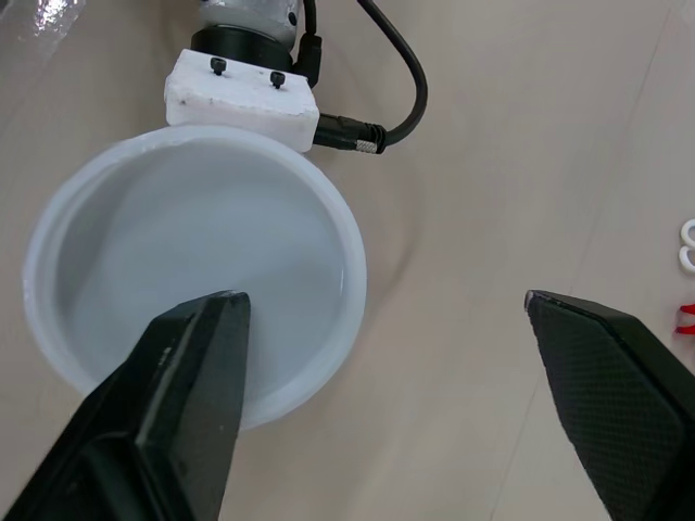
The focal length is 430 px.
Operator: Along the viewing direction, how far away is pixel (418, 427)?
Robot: 26.1 cm
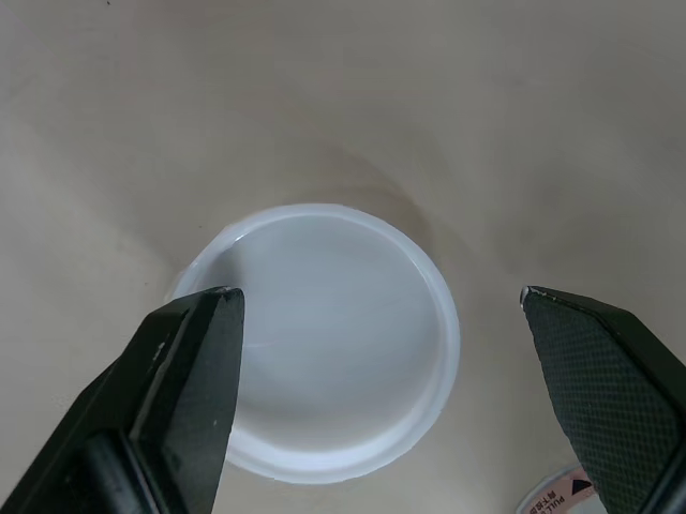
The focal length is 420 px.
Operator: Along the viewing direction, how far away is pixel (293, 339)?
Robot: 10.1 cm
